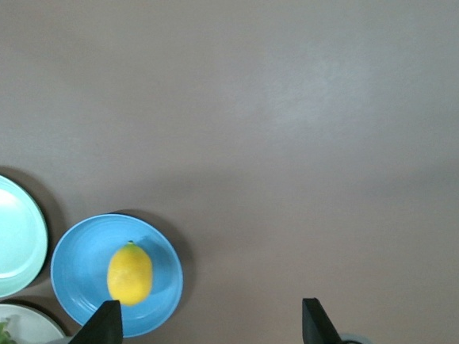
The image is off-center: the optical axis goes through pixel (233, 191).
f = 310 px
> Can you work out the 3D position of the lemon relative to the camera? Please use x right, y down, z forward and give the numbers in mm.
-140, 103, 415
